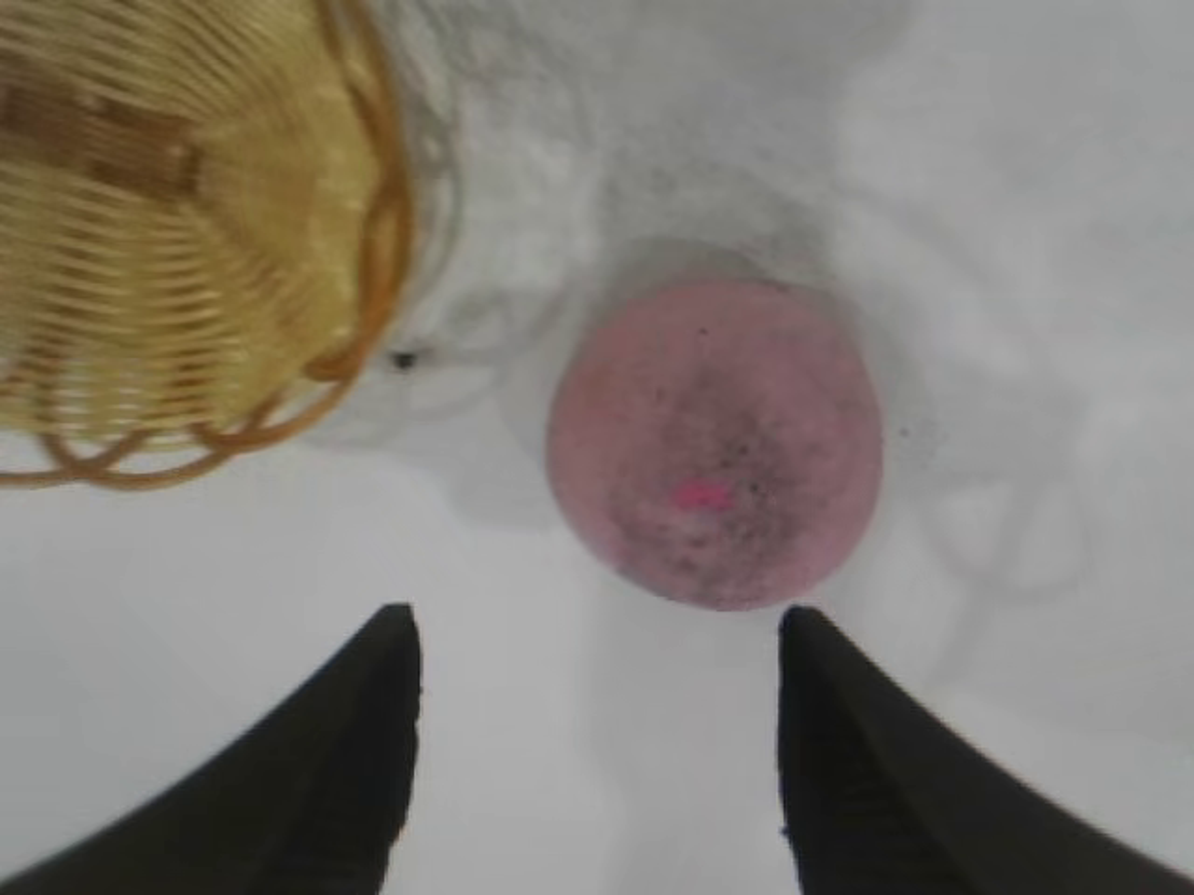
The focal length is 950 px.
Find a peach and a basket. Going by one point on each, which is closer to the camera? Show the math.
Peach: at (713, 446), depth ≈ 15.7 cm
Basket: at (178, 245), depth ≈ 19.1 cm
Compare the depths: 15.7 < 19.1
Answer: peach
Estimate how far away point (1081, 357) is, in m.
0.190
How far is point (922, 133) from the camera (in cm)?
18.1
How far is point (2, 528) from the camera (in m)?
0.228
